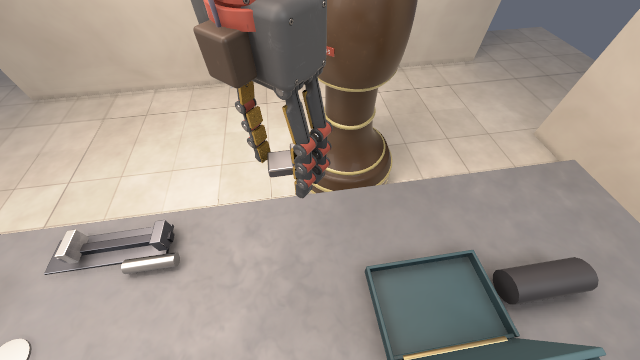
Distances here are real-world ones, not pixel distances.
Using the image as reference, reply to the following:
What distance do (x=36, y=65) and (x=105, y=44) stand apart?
1.797 feet

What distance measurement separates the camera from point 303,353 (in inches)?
15.92

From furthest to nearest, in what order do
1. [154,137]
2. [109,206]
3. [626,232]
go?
[154,137] → [109,206] → [626,232]

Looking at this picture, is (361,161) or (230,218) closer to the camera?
(230,218)

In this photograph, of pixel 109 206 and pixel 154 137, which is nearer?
pixel 109 206

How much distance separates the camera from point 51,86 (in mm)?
2005

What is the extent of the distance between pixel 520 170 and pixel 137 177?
185.4cm

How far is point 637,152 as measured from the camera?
1.253 metres

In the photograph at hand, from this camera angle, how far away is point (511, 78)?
2209 mm

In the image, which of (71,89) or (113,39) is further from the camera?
(71,89)

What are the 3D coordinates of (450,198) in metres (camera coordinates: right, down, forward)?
(0.292, 0.041, 0.580)

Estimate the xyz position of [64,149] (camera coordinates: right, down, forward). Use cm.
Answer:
(-170.2, -20.3, 172.6)

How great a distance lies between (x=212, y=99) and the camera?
2057 millimetres

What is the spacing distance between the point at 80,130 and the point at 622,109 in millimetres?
3254

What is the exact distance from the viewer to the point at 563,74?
7.352ft

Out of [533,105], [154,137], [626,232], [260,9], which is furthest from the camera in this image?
[533,105]

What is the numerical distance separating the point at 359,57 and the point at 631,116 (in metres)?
1.447

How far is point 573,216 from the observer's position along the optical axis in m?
0.549

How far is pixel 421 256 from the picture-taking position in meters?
0.498

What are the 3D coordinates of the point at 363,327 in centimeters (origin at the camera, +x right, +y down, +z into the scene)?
(7.1, 24.2, 42.6)

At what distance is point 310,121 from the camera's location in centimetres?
24.2

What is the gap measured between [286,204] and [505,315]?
0.433 metres

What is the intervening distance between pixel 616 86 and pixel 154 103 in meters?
2.882
